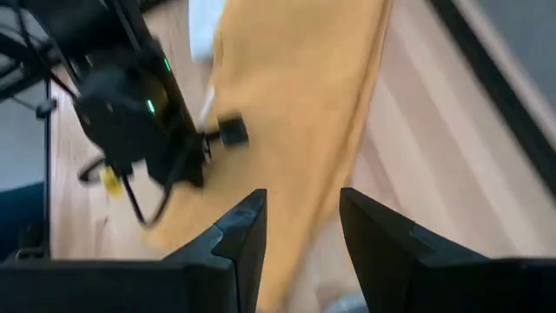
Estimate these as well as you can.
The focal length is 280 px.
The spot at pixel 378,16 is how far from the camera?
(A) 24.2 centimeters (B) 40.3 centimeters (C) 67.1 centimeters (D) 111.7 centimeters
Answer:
(B) 40.3 centimeters
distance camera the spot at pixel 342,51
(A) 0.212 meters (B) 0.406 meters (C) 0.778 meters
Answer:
(B) 0.406 meters
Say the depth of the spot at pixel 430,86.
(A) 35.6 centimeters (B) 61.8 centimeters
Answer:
(A) 35.6 centimeters
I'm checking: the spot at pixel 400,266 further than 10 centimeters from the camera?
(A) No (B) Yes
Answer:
(A) No
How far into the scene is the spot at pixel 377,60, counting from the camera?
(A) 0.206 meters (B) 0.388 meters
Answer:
(B) 0.388 meters
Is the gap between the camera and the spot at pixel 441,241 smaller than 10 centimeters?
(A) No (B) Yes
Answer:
(B) Yes
